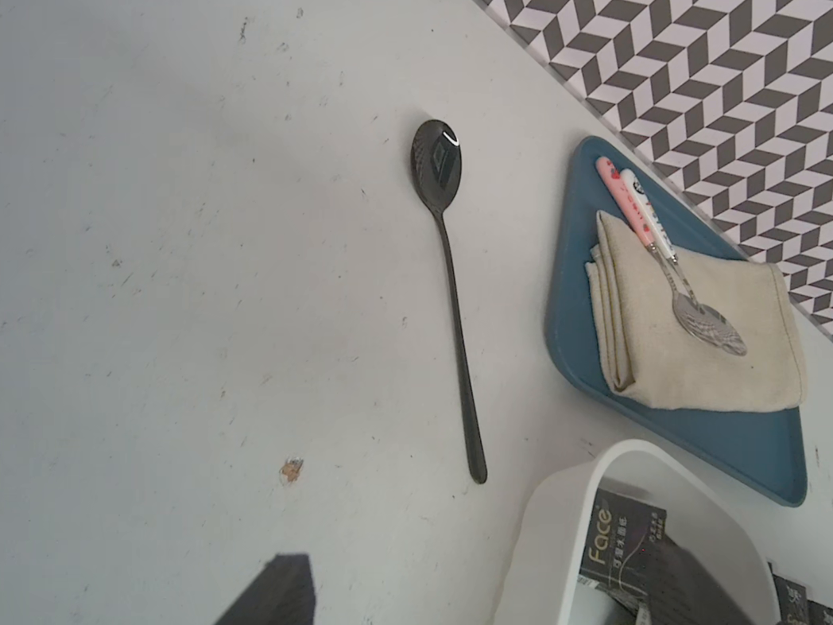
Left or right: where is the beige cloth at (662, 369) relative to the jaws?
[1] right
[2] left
[1] right
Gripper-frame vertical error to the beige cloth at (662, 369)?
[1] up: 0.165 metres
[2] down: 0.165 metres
[2] down: 0.165 metres
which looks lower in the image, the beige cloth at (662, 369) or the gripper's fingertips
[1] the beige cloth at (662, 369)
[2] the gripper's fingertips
[2] the gripper's fingertips
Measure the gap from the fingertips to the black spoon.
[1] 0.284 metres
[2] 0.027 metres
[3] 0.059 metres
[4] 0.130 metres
[1] 0.284 metres
